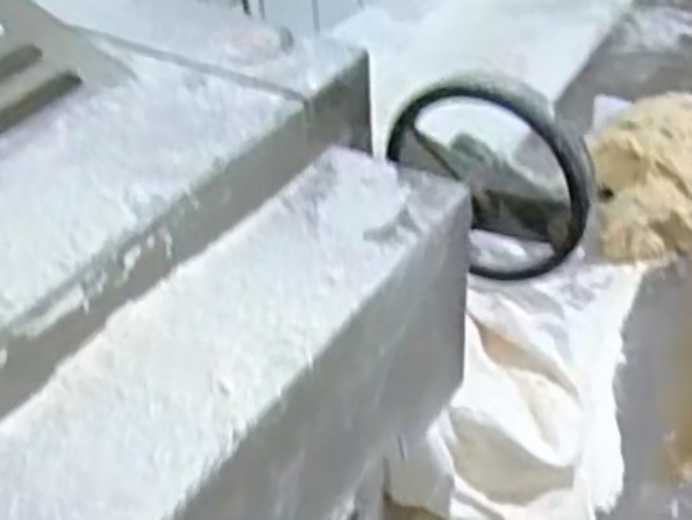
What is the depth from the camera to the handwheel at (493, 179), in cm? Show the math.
Edge pixels: (429, 85), (559, 267)
True span across the view ≈ 11.7 cm
Span in the image = √((559 − 429)² + (267 − 85)²) = 224 px
Focal length ≈ 990 px
Depth = focal length × true span ÷ span in the image = 990 × 11.7 ÷ 224 = 51.7 cm
